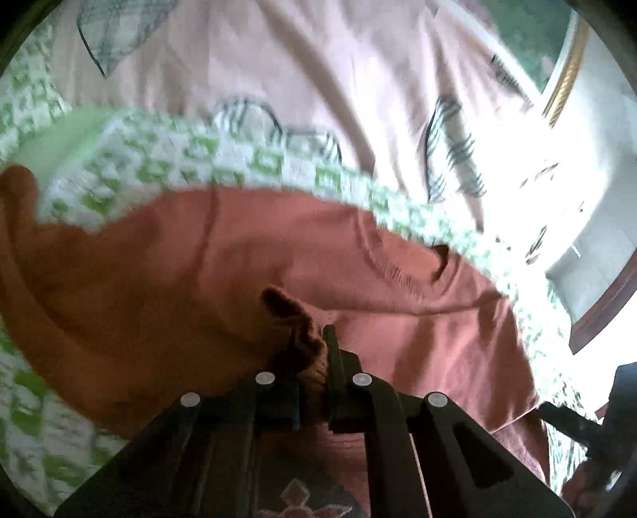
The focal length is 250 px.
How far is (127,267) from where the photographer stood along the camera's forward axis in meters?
0.14

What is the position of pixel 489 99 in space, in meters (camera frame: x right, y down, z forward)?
(0.328, -0.313, 0.288)

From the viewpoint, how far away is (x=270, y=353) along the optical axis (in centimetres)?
16.0

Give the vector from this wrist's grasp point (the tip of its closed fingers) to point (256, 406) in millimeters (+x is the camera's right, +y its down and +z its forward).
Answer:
(-17, 8, -64)

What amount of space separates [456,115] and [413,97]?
0.300ft

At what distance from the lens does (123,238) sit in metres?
0.14

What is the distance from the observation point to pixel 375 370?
0.615 feet

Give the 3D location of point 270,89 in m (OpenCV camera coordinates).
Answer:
(-0.057, -0.237, 0.264)

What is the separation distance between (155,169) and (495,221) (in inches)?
26.17

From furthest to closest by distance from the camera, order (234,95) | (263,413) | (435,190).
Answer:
(435,190)
(234,95)
(263,413)

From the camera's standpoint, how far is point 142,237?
0.15 meters

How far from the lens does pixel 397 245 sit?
0.29 metres

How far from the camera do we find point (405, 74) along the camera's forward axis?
0.790ft

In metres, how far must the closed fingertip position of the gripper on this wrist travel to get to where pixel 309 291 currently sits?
0.08

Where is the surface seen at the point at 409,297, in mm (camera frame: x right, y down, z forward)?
(106, 33, 256)

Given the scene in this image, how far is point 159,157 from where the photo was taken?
0.22 metres

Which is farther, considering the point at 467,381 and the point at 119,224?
the point at 467,381

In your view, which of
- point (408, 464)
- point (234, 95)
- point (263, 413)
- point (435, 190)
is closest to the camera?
point (408, 464)

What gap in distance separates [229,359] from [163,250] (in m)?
0.09

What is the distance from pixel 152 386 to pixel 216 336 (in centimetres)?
5.8

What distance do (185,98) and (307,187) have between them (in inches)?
8.84

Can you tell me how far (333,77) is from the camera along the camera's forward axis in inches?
9.97

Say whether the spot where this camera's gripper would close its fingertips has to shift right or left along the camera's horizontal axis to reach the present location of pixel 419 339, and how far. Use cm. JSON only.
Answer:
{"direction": "right", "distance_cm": 10.9}

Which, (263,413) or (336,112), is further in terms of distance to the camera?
(336,112)

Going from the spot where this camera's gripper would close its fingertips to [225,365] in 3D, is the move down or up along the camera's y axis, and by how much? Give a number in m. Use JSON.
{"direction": "down", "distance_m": 0.029}

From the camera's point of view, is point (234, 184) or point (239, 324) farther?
point (234, 184)

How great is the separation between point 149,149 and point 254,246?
0.18 m
